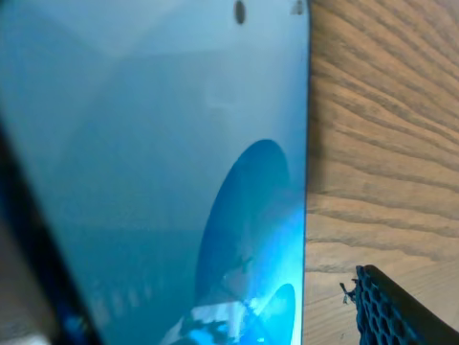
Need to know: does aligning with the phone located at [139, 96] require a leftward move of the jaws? Yes.
